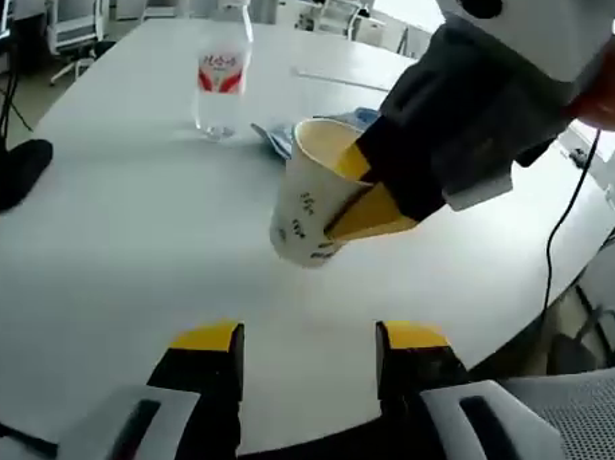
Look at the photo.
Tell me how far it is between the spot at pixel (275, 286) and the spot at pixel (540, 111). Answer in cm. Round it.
roughly 19 centimetres
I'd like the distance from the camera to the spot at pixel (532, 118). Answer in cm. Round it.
roughly 8 centimetres
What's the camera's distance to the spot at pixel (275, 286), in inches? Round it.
roughly 8 inches
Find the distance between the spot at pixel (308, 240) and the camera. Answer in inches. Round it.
roughly 7 inches
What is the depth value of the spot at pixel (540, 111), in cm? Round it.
roughly 7 centimetres
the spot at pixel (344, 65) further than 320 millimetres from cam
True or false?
true
